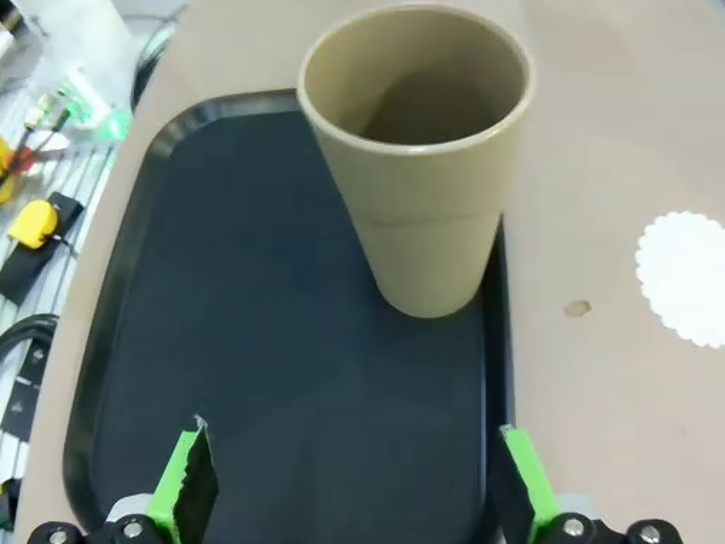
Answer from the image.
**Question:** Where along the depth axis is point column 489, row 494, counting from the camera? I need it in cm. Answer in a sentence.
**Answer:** Point column 489, row 494 sits about 24.3cm away.

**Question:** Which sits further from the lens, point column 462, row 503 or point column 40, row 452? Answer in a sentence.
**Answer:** The more distant is point column 40, row 452.

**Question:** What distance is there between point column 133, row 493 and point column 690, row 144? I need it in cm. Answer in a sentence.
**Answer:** It comes to 45.9cm.

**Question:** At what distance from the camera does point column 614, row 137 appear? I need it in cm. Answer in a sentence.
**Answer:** Its depth is about 34.7cm.

